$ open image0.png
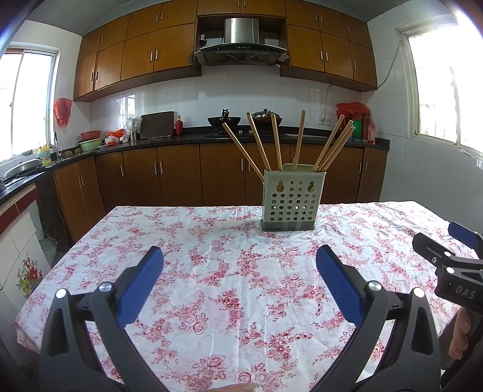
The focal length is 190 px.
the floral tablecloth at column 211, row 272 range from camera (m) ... 0.29
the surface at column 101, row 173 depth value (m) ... 1.49
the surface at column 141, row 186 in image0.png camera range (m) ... 1.55
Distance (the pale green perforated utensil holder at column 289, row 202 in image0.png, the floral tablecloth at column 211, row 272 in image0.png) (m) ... 0.22
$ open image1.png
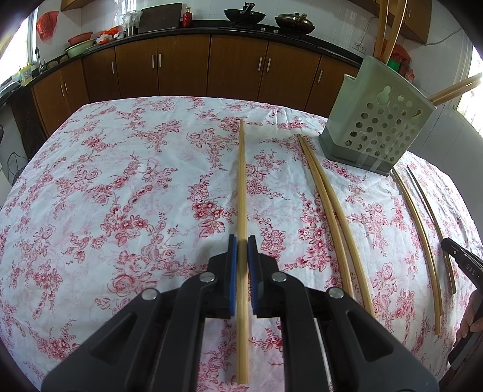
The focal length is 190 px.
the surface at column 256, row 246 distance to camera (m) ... 0.11
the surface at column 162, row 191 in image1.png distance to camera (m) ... 0.15
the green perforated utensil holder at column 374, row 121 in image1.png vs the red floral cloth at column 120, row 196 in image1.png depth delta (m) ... 0.02
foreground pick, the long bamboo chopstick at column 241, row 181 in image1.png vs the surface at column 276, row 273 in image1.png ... surface at column 276, row 273 in image1.png
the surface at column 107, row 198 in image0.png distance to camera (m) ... 1.59
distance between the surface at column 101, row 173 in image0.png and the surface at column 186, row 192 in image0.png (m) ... 0.96
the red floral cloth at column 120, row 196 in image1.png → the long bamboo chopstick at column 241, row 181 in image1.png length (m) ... 0.11
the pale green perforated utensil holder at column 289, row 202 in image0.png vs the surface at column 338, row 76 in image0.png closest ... pale green perforated utensil holder at column 289, row 202 in image0.png
